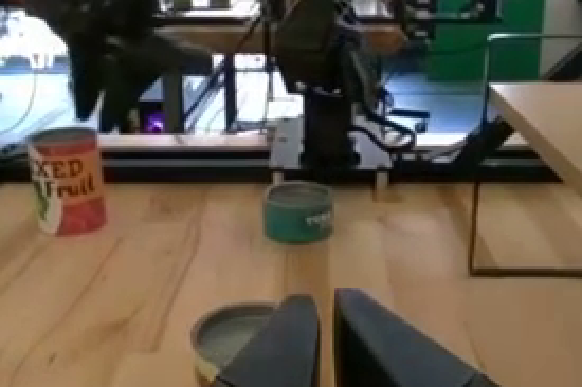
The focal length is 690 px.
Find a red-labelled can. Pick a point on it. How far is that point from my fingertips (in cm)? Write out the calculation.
Where the fingertips would meet: at (320, 320), depth ≈ 11.0 cm
Red-labelled can: at (64, 149), depth ≈ 60.2 cm
Ahead = object depth − fingertip depth = 60.2 − 11.0 = 49.2 cm
Right of the fingertips ≈ -17.9 cm
Down from the fingertips ≈ -6.5 cm
Distance = √(ahead² + right² + down²) = √(49.2² + (-17.9)² + (-6.5)²) = 52.8 cm
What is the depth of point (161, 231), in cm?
62.1
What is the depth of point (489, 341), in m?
0.443
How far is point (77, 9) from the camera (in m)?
0.506
